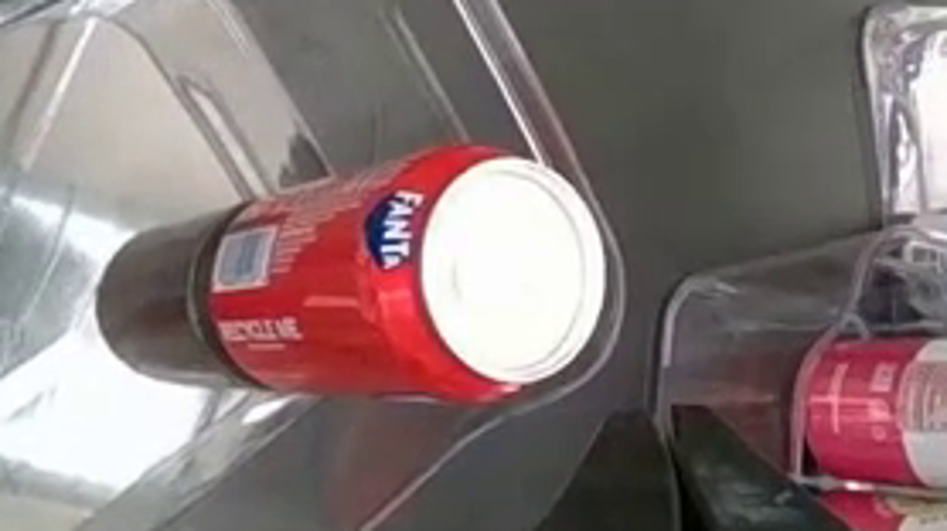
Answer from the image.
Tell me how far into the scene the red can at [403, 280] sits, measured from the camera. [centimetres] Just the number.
25.5

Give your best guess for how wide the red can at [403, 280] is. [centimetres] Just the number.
5.7

